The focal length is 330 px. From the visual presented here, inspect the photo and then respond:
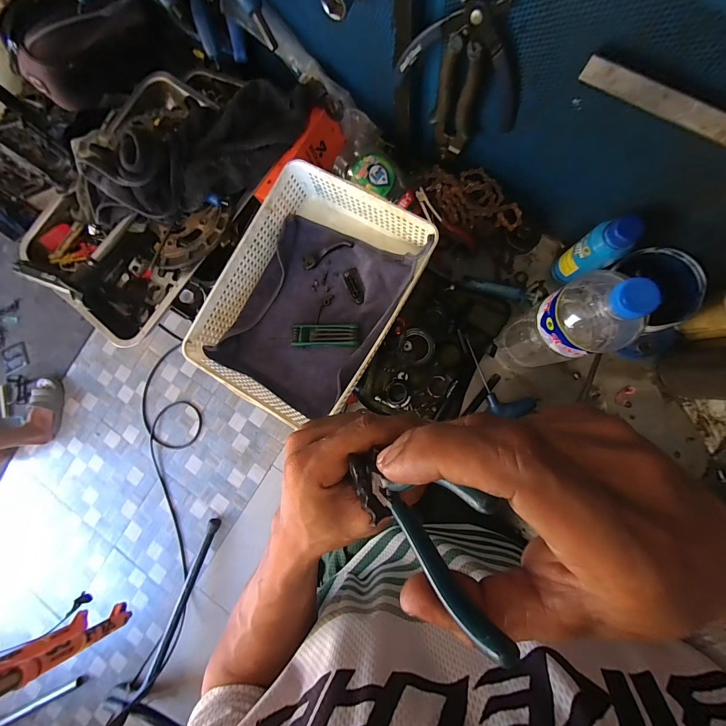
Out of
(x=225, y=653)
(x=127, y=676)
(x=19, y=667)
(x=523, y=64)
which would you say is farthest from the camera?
(x=127, y=676)

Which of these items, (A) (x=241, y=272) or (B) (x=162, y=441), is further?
(B) (x=162, y=441)

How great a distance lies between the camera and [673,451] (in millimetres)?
485

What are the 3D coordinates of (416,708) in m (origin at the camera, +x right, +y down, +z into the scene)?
(0.031, 0.200, 0.194)

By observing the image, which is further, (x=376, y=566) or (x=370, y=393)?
(x=370, y=393)

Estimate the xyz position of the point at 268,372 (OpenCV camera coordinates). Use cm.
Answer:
(-15.2, 1.5, 53.8)

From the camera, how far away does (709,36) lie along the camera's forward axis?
0.239 meters

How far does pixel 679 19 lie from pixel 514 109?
15.2 centimetres

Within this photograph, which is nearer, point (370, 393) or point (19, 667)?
point (370, 393)

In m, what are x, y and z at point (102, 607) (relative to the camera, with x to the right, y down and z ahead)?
(-1.112, 1.044, 1.428)

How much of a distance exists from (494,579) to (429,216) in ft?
1.654

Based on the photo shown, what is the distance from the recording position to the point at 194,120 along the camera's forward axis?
0.480 meters

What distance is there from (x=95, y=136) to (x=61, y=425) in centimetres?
157.7

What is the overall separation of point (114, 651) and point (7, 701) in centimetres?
46.4

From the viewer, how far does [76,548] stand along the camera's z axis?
153.5 centimetres

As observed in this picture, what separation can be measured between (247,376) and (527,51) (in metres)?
0.515

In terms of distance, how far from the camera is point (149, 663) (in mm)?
1342

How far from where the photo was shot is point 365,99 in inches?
19.42

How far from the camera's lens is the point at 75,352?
158.8 cm

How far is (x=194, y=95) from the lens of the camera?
542 millimetres

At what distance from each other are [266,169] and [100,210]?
23.7cm

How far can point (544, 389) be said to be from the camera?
52.1 centimetres

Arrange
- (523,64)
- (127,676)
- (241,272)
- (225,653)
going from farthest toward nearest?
(127,676) → (241,272) → (523,64) → (225,653)
